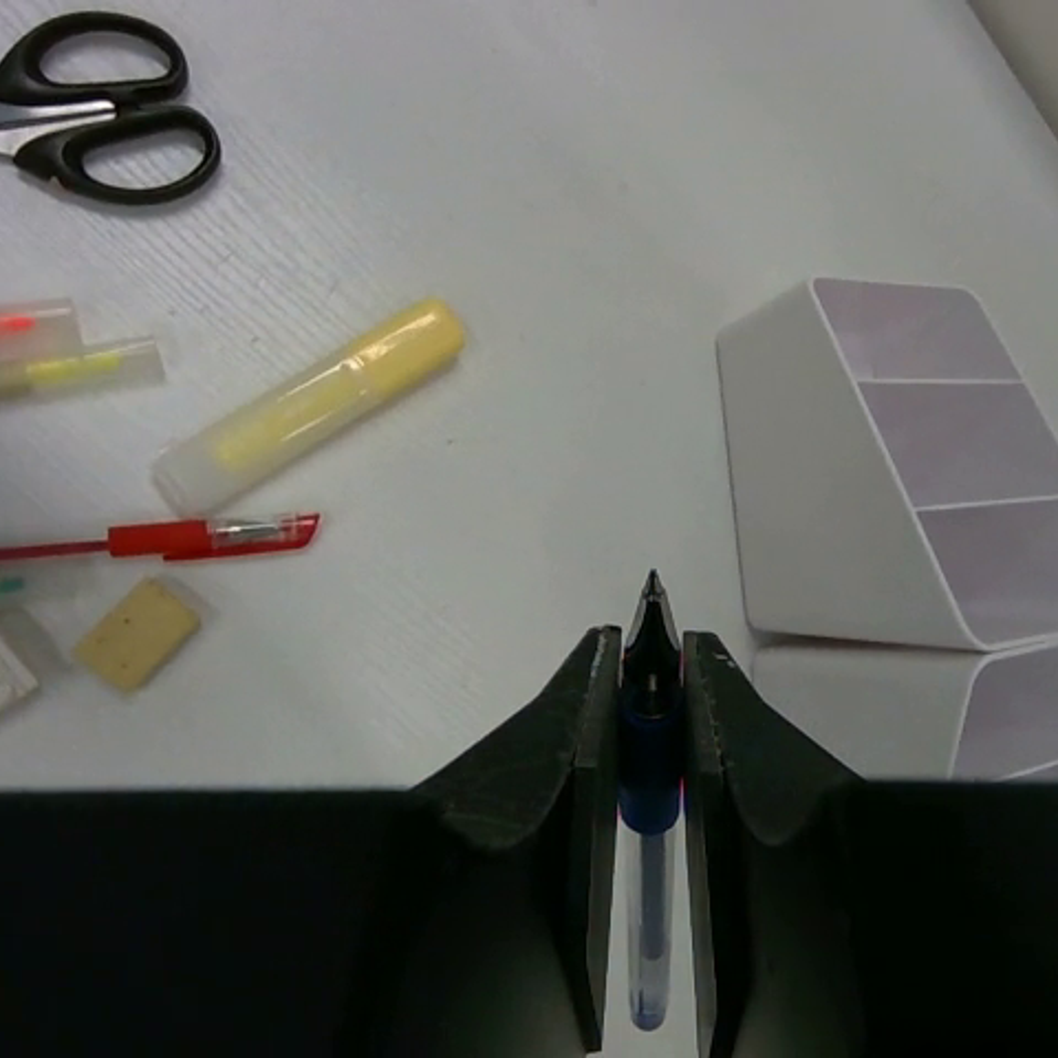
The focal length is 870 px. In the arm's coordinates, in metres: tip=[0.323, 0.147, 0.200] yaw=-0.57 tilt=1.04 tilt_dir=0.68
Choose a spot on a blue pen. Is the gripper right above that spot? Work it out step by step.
Blue pen: at (649, 693)
Spot straight below the gripper: (409, 634)
Error right in the picture: about -0.009 m (as if seen from straight overhead; perspective puts the point's pixel right of the landing spot)
Error up in the picture: about -0.006 m
Picture right, in the arm's axes = (cos(yaw), sin(yaw)) = (cos(-0.57), sin(-0.57)) = (0.842, -0.540)
Picture up, in the arm's axes = (-sin(yaw), cos(yaw)) = (0.540, 0.842)
Move = error right * picture right + error up * picture up = -0.009 * (0.842, -0.540) + (-0.006) * (0.540, 0.842) = (-0.011, 0.000) m
Target = tip + move = (0.323, 0.147) + (-0.011, 0.000) = (0.312, 0.147) m
Length of the move = sqrt((-0.011)^2 + 0.000^2) = 0.011 m
Lined up (within 0.02 m)? 0.011 < 0.02, so yes
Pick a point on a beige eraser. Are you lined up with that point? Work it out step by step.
Beige eraser: at (144, 629)
Spot straight below the gripper: (409, 634)
Error right in the picture: about -0.086 m
Error up in the picture: about 0.003 m
Picture right, in the arm's axes = (cos(yaw), sin(yaw)) = (cos(-0.57), sin(-0.57)) = (0.842, -0.540)
Picture up, in the arm's axes = (-sin(yaw), cos(yaw)) = (0.540, 0.842)
Move = error right * picture right + error up * picture up = -0.086 * (0.842, -0.540) + 0.003 * (0.540, 0.842) = (-0.071, 0.049) m
Target = tip + move = (0.323, 0.147) + (-0.071, 0.049) = (0.252, 0.196) m
Length of the move = sqrt((-0.071)^2 + 0.049^2) = 0.086 m
Lined up (within 0.02 m)? 0.086 >= 0.02, so no
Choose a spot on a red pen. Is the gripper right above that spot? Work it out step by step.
Red pen: at (199, 538)
Spot straight below the gripper: (409, 634)
Error right in the picture: about -0.072 m
Error up in the picture: about 0.033 m
Picture right, in the arm's axes = (cos(yaw), sin(yaw)) = (cos(-0.57), sin(-0.57)) = (0.842, -0.540)
Picture up, in the arm's axes = (-sin(yaw), cos(yaw)) = (0.540, 0.842)
Move = error right * picture right + error up * picture up = -0.072 * (0.842, -0.540) + 0.033 * (0.540, 0.842) = (-0.043, 0.067) m
Target = tip + move = (0.323, 0.147) + (-0.043, 0.067) = (0.280, 0.214) m
Length of the move = sqrt((-0.043)^2 + 0.067^2) = 0.080 m
Lined up (within 0.02 m)? 0.080 >= 0.02, so no
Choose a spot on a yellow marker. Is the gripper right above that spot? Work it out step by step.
Yellow marker: at (408, 347)
Spot straight below the gripper: (409, 634)
Error right in the picture: about -0.006 m
Error up in the picture: about 0.106 m
Picture right, in the arm's axes = (cos(yaw), sin(yaw)) = (cos(-0.57), sin(-0.57)) = (0.842, -0.540)
Picture up, in the arm's axes = (-sin(yaw), cos(yaw)) = (0.540, 0.842)
Move = error right * picture right + error up * picture up = -0.006 * (0.842, -0.540) + 0.106 * (0.540, 0.842) = (0.052, 0.092) m
Target = tip + move = (0.323, 0.147) + (0.052, 0.092) = (0.375, 0.239) m
Length of the move = sqrt(0.052^2 + 0.092^2) = 0.106 m
Lined up (within 0.02 m)? 0.106 >= 0.02, so no
